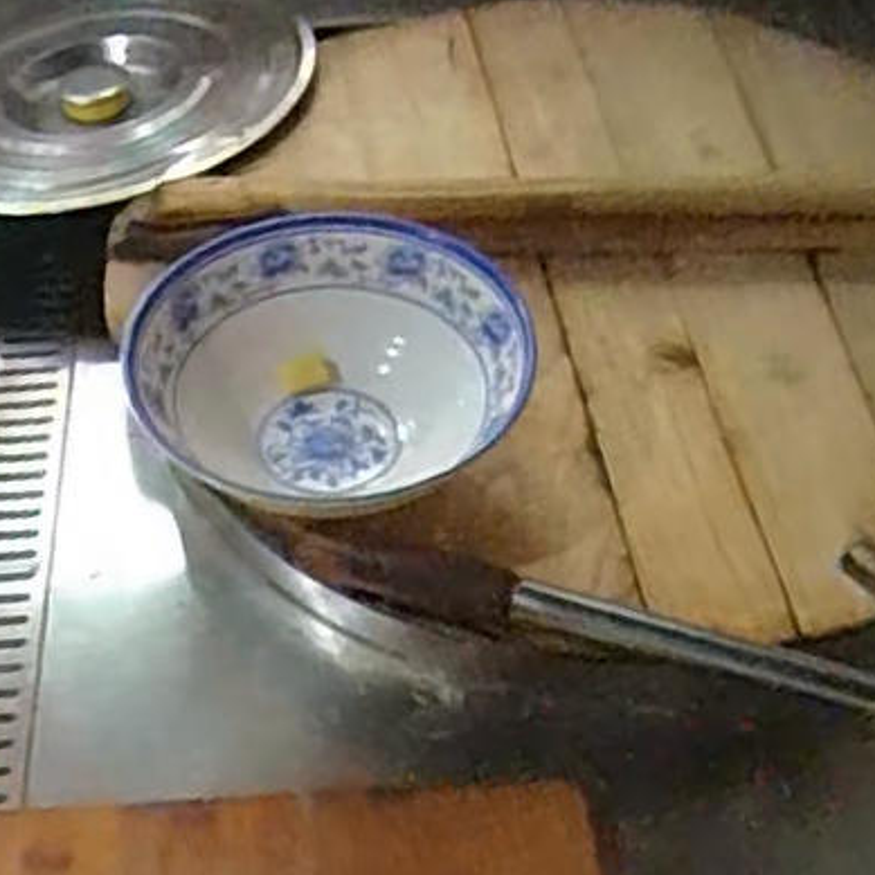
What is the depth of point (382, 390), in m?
0.631
